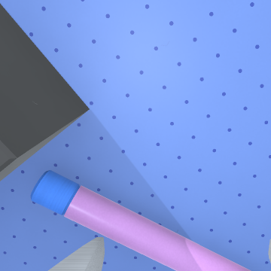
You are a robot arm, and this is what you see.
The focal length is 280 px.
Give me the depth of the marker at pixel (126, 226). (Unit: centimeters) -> 11
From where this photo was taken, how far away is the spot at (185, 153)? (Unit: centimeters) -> 11
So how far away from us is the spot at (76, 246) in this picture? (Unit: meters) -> 0.13
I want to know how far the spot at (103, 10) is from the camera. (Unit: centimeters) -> 10
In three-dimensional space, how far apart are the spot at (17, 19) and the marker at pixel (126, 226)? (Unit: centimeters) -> 9
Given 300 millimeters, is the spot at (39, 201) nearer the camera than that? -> yep
